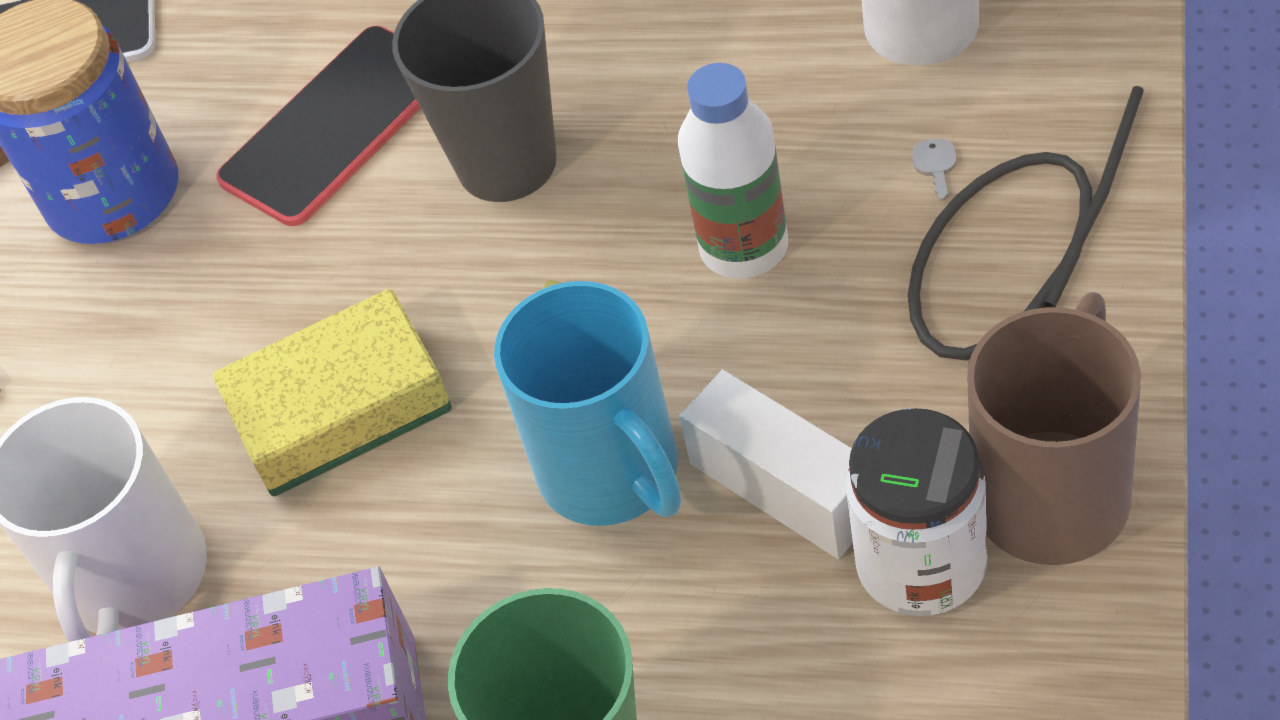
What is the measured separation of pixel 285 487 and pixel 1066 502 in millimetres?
410

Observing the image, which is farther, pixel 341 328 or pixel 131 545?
pixel 341 328

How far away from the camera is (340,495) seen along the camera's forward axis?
3.658ft

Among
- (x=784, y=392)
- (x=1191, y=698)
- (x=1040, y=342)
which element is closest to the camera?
(x=1040, y=342)

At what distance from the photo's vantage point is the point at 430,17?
117.6 cm

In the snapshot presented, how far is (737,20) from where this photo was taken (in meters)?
1.274

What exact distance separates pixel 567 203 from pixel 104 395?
0.282 metres

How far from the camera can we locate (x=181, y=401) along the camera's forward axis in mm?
1167

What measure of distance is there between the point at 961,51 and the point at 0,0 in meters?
0.628

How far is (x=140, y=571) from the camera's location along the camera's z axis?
104.8 centimetres

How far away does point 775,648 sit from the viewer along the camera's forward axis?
1025 mm

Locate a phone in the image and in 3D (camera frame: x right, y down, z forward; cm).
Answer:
(323, 132), at (-18.9, -13.6, 125.9)

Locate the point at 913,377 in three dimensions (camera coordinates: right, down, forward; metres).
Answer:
(0.143, 0.009, 1.105)

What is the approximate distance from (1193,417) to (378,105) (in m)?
0.888

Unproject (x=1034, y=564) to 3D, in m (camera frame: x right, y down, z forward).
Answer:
(0.193, 0.100, 1.031)

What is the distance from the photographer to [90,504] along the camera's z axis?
3.653 feet

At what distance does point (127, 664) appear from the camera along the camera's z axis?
98.9 cm

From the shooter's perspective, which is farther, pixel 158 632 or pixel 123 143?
pixel 123 143
